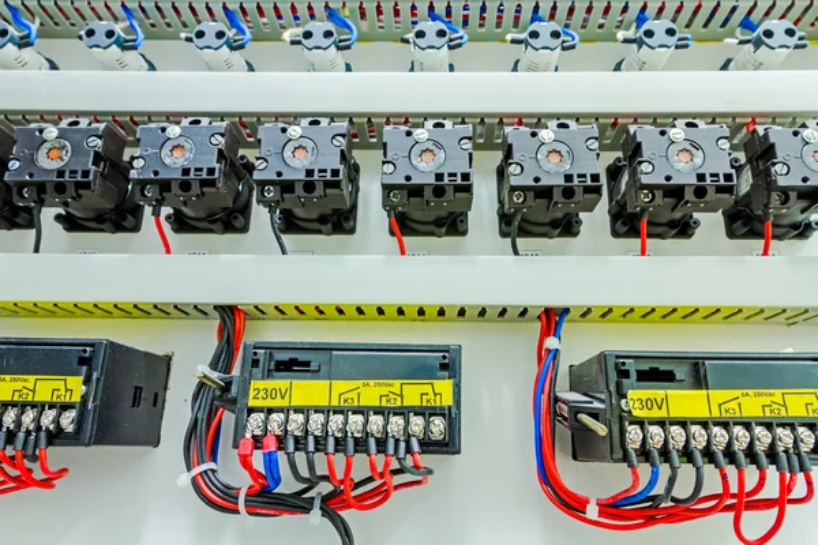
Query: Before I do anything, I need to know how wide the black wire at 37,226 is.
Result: around 0.3 centimeters
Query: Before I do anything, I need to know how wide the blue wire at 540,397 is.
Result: around 0.3 centimeters
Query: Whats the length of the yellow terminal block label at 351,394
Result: around 8.4 centimeters
